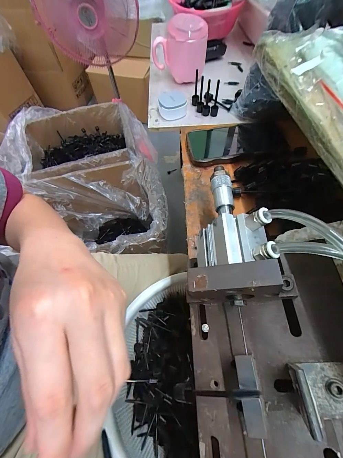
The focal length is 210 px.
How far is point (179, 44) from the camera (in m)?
0.395
